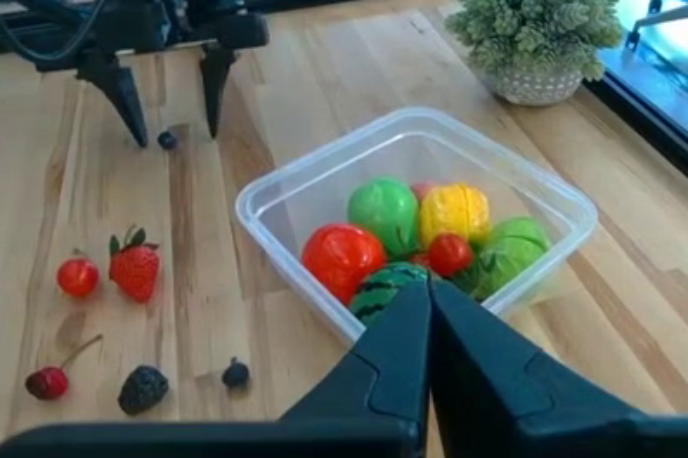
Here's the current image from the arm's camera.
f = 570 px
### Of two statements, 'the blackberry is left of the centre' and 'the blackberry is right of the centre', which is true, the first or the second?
The first.

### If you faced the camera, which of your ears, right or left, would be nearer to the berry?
Right.

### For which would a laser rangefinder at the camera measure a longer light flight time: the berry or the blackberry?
The berry.

